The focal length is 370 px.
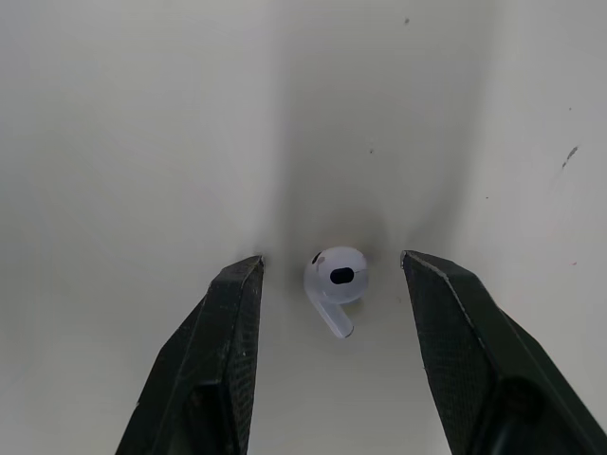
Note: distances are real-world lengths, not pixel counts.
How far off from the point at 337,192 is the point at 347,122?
1.9 centimetres

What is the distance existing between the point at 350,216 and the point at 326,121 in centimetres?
2.7

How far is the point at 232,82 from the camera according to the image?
0.292 ft

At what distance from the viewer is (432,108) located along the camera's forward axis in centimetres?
9.4

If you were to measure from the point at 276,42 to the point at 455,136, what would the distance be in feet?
0.17

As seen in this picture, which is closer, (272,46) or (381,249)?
(272,46)

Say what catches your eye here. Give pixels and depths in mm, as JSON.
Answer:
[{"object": "earbud", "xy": [337, 282], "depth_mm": 100}]

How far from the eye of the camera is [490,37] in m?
0.09

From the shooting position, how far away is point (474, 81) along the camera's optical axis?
0.301 feet

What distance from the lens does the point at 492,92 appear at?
93 millimetres

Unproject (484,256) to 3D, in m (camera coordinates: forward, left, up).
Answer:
(0.111, -0.055, -0.008)

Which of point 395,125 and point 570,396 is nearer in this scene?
point 570,396

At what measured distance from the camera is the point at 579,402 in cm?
6.1

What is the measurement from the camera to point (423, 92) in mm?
92

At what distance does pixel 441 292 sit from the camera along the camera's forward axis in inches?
3.05

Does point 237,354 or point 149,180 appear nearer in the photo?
point 237,354

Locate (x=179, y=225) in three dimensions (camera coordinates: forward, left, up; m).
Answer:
(0.102, 0.034, 0.001)
